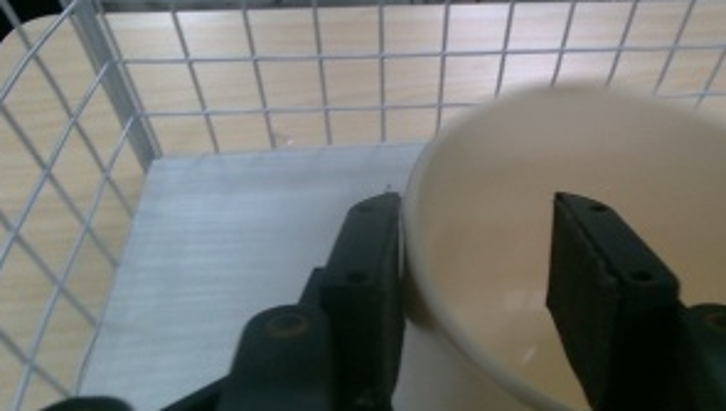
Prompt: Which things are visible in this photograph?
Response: A round cream container, a wire basket with a pale flat base, a light wood-patterned surface and two dark gripper fingers are visible.

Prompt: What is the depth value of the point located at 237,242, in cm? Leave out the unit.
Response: 22.0

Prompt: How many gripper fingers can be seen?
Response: Two gripper fingers.

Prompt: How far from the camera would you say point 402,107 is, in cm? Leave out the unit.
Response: 23.9

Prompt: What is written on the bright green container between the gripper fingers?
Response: The container is cream, not bright green.

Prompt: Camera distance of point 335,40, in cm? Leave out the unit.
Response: 34.0

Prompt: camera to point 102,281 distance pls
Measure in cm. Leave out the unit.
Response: 22.5

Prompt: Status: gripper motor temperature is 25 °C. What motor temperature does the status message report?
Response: The reported gripper motor temperature is 25 °C.

